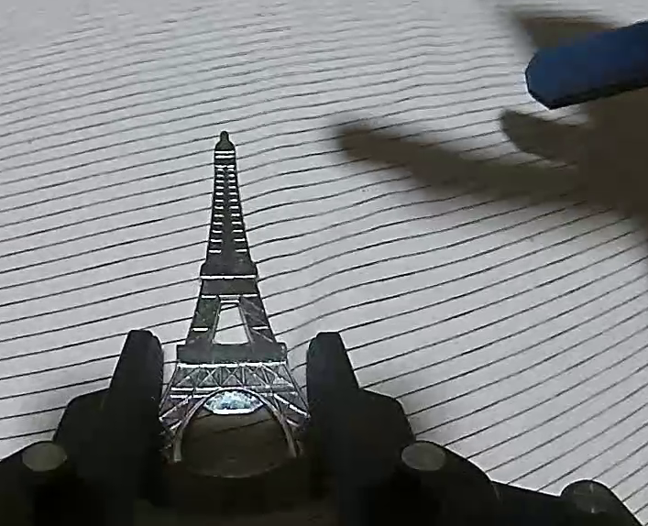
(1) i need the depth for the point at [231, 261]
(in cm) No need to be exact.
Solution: The point at [231, 261] sits about 15 cm away.
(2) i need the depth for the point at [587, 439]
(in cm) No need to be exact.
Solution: The point at [587, 439] sits about 14 cm away.
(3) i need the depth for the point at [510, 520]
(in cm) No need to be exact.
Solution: The point at [510, 520] sits about 7 cm away.
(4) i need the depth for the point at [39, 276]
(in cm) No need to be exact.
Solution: The point at [39, 276] sits about 14 cm away.
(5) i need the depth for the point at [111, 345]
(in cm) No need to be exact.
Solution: The point at [111, 345] sits about 13 cm away.
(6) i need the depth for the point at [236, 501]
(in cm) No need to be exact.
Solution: The point at [236, 501] sits about 11 cm away.
